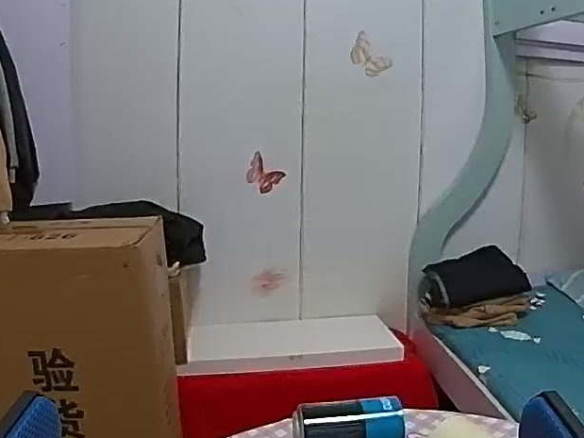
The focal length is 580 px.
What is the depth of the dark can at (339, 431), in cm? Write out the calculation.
Actual span ≈ 11.1 cm
Endpoints: (294, 436), (403, 426)
Span in pixels = √((403 − 294)² + (436 − 426)²) = 109 px
Distance from the camera = focal length × actual span ÷ span in pixels = 580 × 11.1 ÷ 109 = 59.1 cm
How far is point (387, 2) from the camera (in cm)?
175.7
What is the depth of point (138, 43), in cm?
169.4
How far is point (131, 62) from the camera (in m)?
1.70
